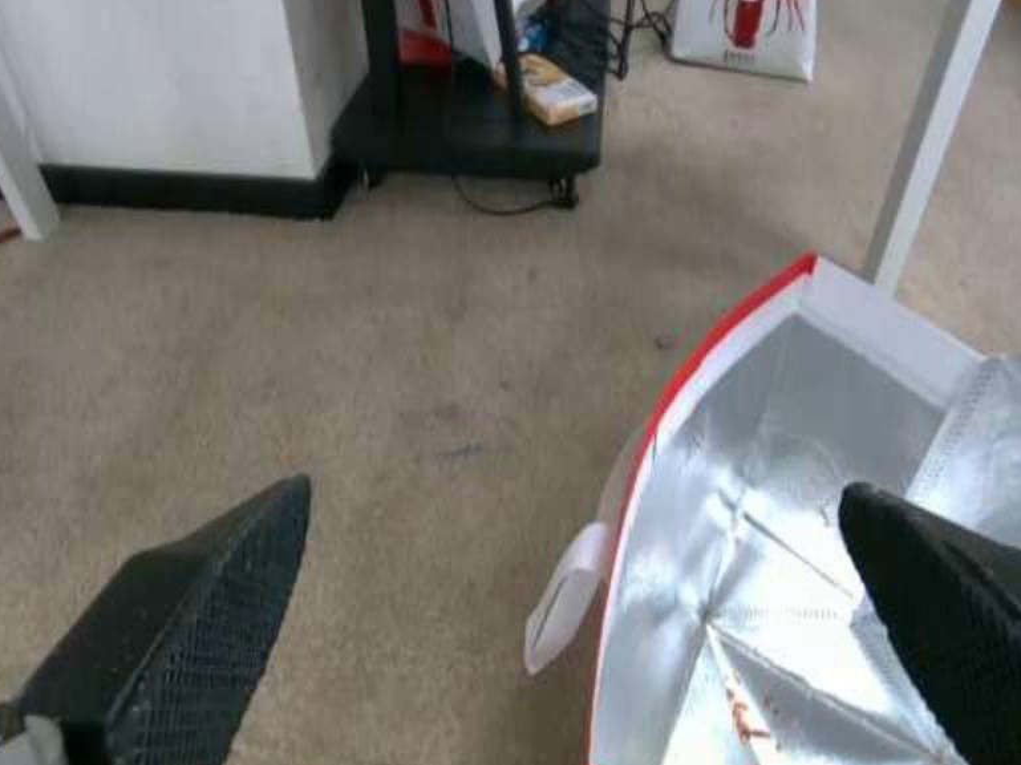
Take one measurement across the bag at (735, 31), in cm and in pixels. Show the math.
Actual span ≈ 28.0 cm
Opposite edges: (674, 30), (816, 34)
Apparent span = √((816 - 674)² + (34 - 30)²) = 142 px
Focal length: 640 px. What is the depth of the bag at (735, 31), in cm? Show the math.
Depth = focal length × actual span / apparent span = 640 × 28.0 / 142 = 126.2 cm
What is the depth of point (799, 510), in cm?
44.7
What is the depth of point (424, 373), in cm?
78.9
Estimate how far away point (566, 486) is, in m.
0.685
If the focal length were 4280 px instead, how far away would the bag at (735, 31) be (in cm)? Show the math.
Depth = focal length × actual span / apparent span = 4280 × 28.0 / 142 = 843.9 cm
